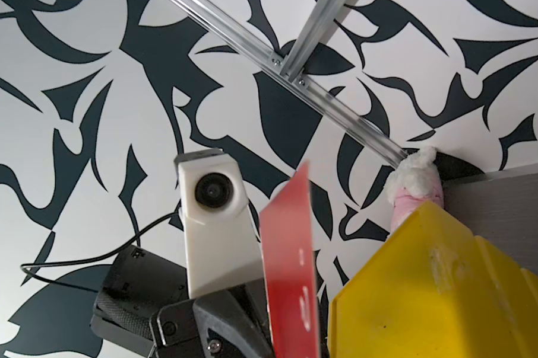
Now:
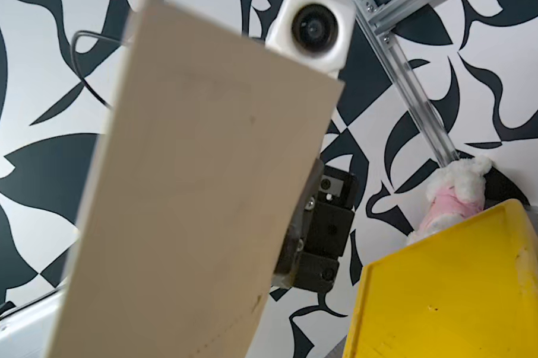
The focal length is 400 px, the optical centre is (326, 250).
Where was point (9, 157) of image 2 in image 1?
[12, 320]
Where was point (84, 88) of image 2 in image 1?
[55, 236]
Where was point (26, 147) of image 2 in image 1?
[23, 305]
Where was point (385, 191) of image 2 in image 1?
[351, 211]
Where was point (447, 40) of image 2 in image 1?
[349, 65]
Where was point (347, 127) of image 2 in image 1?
[296, 170]
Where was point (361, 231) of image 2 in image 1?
[343, 254]
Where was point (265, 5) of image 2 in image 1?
[185, 99]
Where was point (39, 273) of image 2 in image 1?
out of view
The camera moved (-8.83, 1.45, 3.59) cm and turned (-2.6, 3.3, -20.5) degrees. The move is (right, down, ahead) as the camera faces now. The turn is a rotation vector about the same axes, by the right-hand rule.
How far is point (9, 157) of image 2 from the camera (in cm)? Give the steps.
Match in image 1: (12, 320)
Lens distortion: small, but non-square pixels can throw off triangulation
Depth ≈ 63.7 cm
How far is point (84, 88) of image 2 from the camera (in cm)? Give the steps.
Match in image 1: (55, 236)
Lens distortion: small, but non-square pixels can throw off triangulation
Depth ≈ 65.0 cm
